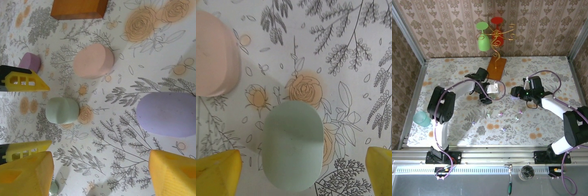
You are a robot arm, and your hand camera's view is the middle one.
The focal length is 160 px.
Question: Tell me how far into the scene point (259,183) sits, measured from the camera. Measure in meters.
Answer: That's 0.130 m.

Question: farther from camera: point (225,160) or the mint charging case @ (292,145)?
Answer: The mint charging case @ (292,145) is the more distant one.

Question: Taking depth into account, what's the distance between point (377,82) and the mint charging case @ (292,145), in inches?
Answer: I'd say 3.1 in.

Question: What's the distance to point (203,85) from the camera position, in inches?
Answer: 4.3 in or so.

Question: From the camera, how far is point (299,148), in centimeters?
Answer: It's about 10.0 cm away.

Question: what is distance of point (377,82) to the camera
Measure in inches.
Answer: Somewhere near 4.6 in.

